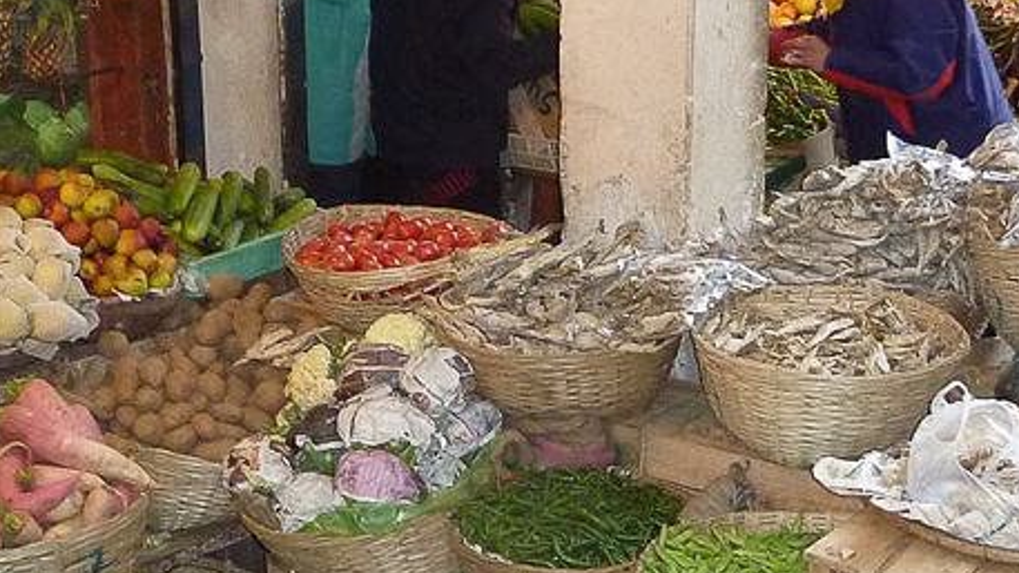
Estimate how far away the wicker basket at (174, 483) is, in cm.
538.7
